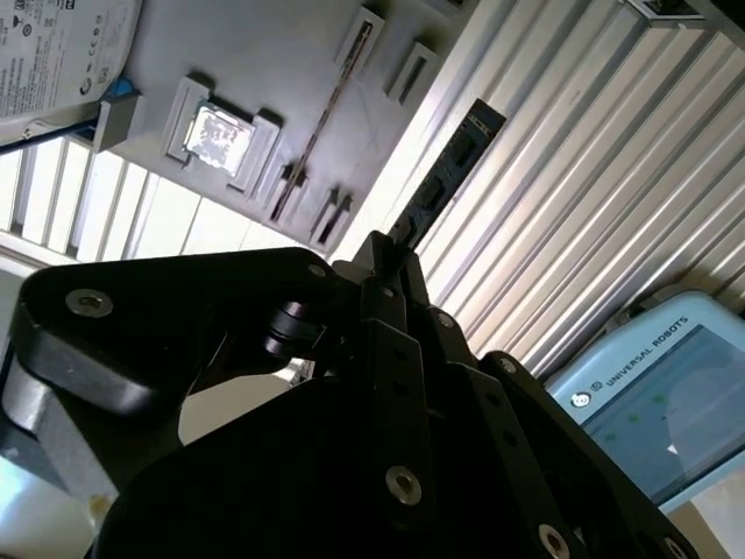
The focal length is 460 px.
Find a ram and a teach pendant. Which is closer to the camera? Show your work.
Ram: pixel (448, 176), depth ≈ 12.8 cm
Teach pendant: pixel (652, 396), depth ≈ 39.0 cm
Compare the depths: 12.8 < 39.0
Closer: ram
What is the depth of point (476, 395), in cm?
8.9
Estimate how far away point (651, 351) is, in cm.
36.2
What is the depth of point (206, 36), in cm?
27.5
